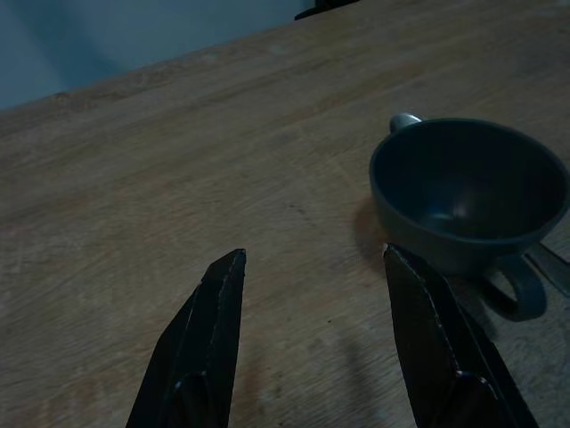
Looking at this photo, what's the depth of pixel x=452, y=348 in mm? No need to be exact.
68 millimeters

What's the spatial distance between pixel x=452, y=348 and pixel x=256, y=68 in mm? No need to be exact.
417 millimeters

As seen in the photo, which lies farther from the camera: pixel x=411, y=56 or pixel x=493, y=389?
pixel x=411, y=56

How far apart are pixel x=346, y=66 and pixel x=493, y=389 in real space, point to point in mm? No need to be exact.
398 millimeters

Which is the more distant of pixel x=256, y=68 and pixel x=93, y=325?
pixel x=256, y=68

Along the viewing direction, how far away is pixel x=52, y=346 in mm? No need to be exact.
215 millimeters

Q: distance between pixel x=411, y=56 and pixel x=52, y=346 in mm? No need to be exact.
420 millimeters

For this image, determine the depth of pixel x=346, y=66. Use mm. No need to be exact.
408 millimeters

